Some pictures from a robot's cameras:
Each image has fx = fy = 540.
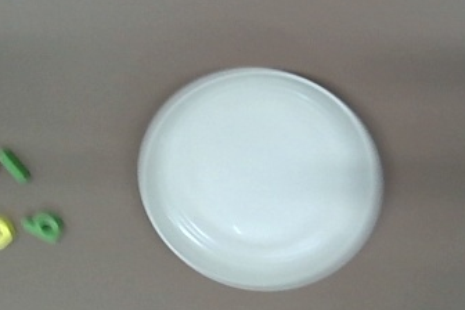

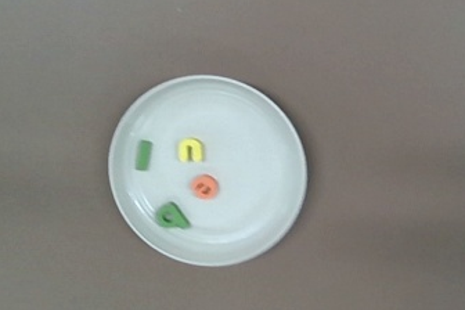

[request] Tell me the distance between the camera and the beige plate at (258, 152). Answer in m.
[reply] 0.555m
